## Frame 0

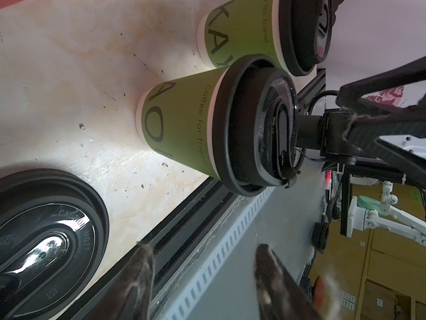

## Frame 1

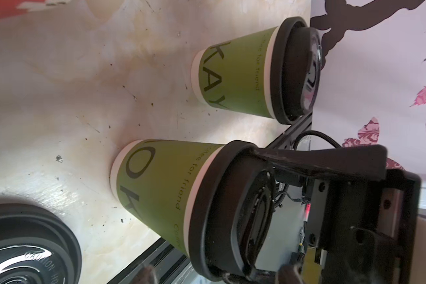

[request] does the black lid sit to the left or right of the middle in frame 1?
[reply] right
